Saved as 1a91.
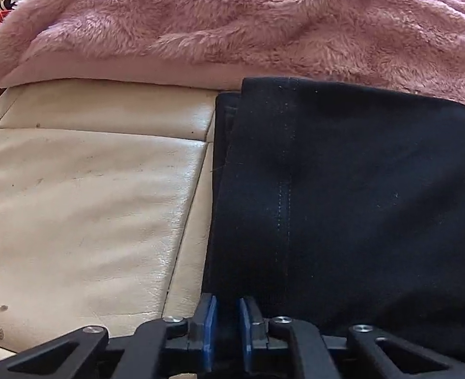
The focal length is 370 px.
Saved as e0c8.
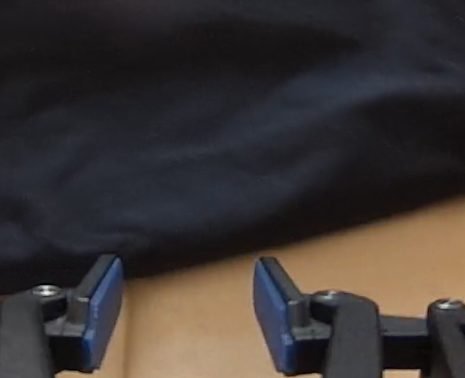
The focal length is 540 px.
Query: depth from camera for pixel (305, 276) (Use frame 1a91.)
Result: 15.2 centimeters.
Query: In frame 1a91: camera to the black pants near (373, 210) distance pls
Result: 17.8 centimeters.
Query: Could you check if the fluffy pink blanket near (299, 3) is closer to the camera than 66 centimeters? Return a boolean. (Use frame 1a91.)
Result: True
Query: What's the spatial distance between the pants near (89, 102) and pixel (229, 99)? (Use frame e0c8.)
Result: 6.9 centimeters.
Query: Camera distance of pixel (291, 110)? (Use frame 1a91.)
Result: 22.2 centimeters.
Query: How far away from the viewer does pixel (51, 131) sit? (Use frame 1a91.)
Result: 26.3 centimeters.
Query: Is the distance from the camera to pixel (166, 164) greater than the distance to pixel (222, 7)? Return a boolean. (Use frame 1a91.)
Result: False
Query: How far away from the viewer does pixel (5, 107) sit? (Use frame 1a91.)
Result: 28.9 centimeters.
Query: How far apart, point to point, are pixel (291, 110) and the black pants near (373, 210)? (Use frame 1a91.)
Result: 8.1 centimeters.
